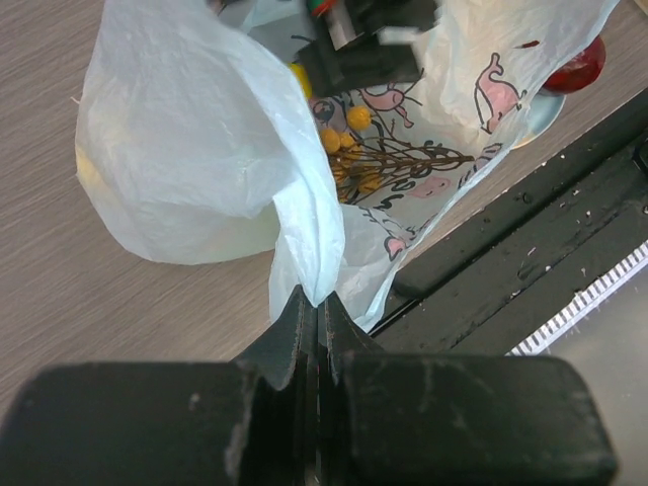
Question: What distance is the spot at pixel (175, 269) from the camera at? Tell me briefly.
Answer: Close to 39.4 cm.

Question: Quick one: the spot at pixel (24, 155) or the spot at pixel (45, 460), which is farther out from the camera? Tell me briefly.
Answer: The spot at pixel (24, 155) is further away.

Question: From this vantage point, how far off is the spot at pixel (522, 215)? Tell me briefly.
Answer: It's about 46.7 cm away.

Question: how far is it the spot at pixel (253, 290) to the spot at pixel (24, 155)
Tell me briefly.
Answer: It's about 25.9 cm.

Question: Give me the range from the camera to the spot at pixel (47, 140). Tell me briefly.
Answer: 38.7 cm from the camera.

Question: Can you estimate how far the spot at pixel (175, 269) is from the spot at pixel (45, 460)? Tell me briefly.
Answer: Best guess: 38.6 cm.

Question: Give me the direct distance from the spot at pixel (47, 140) to the spot at pixel (522, 215). Tell me briefly.
Answer: Just about 51.9 cm.

